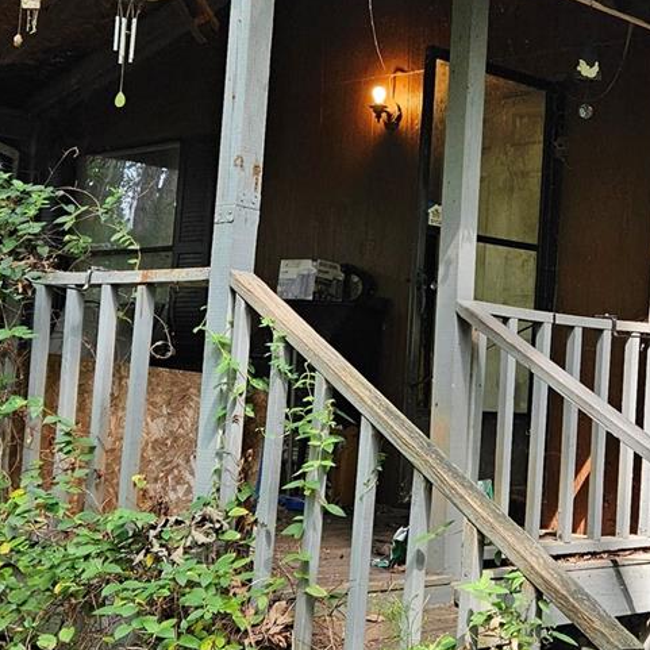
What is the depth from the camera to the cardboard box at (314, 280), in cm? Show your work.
Opposite edges: (277, 280), (344, 280)
Physical size across the view ≈ 34.7 cm
Apparent size = 344 - 277 = 67 px
Focal length ≈ 1150 px
Distance = focal length * physical size / apparent size = 1150 * 34.7 / 67 = 595.6 cm
